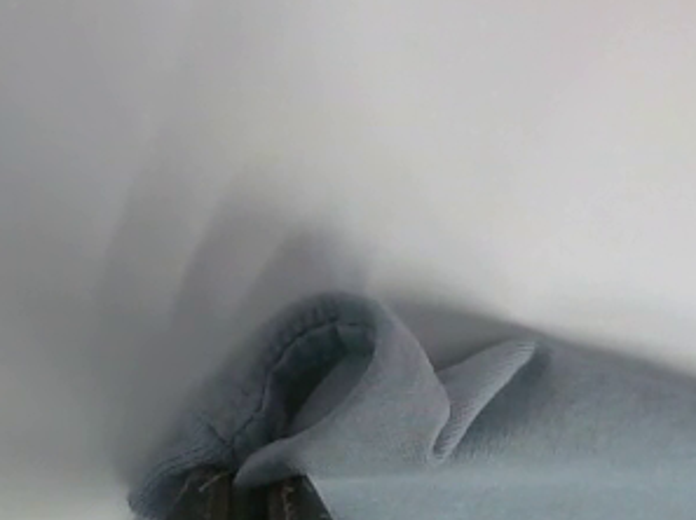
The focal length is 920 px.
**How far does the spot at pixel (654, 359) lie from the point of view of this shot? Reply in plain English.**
Depth: 18.2 cm.

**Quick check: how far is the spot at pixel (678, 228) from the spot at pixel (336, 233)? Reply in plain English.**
roughly 6.7 cm

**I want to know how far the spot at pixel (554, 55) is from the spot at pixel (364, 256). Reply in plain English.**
Just about 4.2 cm.

